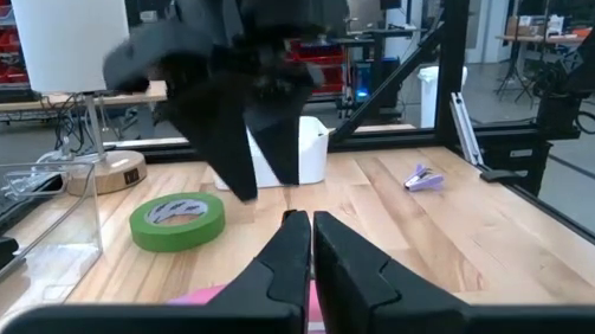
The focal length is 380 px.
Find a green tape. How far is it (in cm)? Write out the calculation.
Location: (157, 237)
Endpoints: (132, 229), (224, 215)
Size in the image = sqrt((224 - 132)**2 + (229 - 215)**2) = 93 px
Actual size ~ 11.3 cm
Distance = focal length * actual size / size in the image = 380 * 11.3 / 93 = 46.2 cm
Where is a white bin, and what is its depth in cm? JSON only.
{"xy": [428, 74], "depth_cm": 79.3}
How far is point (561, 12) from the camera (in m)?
4.361
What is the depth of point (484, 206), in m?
0.523
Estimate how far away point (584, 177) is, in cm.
260.6
